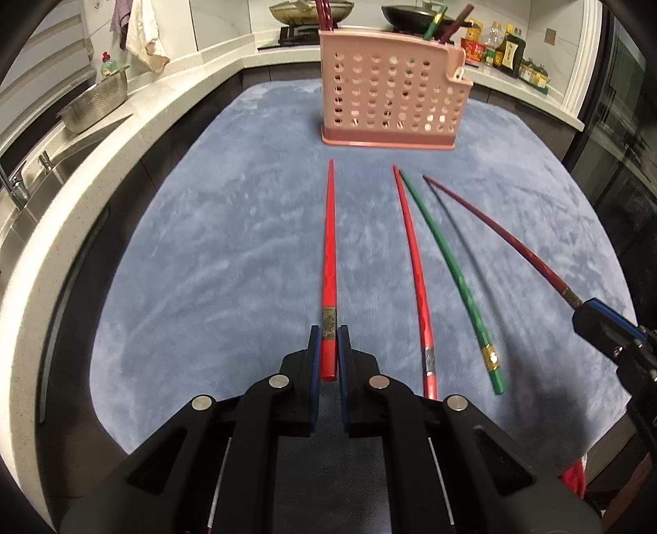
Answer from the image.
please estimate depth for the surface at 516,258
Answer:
20.2 centimeters
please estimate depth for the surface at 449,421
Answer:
5.5 centimeters
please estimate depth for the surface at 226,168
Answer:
27.6 centimeters
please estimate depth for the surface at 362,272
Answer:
19.7 centimeters
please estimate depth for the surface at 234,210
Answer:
23.6 centimeters
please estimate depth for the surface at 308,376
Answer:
8.6 centimeters
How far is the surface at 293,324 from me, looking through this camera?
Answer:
17.5 centimeters
